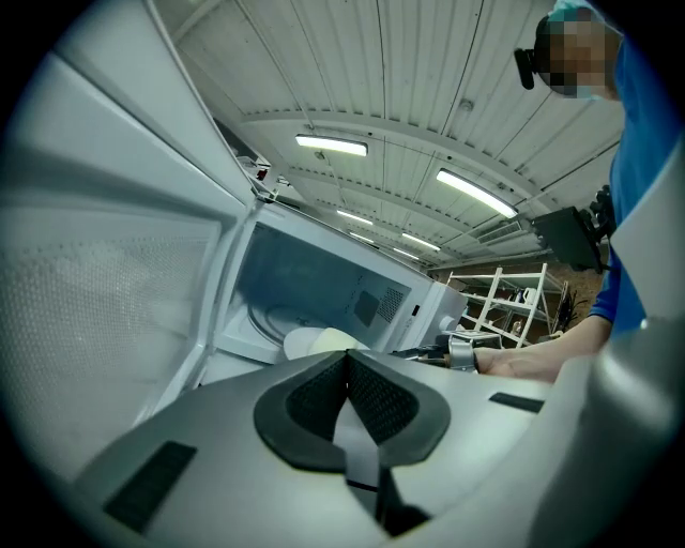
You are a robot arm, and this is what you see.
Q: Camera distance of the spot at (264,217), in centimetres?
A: 20 centimetres.
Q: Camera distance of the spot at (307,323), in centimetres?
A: 37 centimetres.
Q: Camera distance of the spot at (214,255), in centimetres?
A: 14 centimetres.
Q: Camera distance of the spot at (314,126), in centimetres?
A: 206 centimetres.
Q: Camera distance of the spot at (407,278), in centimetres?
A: 28 centimetres.
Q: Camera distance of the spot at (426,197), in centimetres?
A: 293 centimetres.
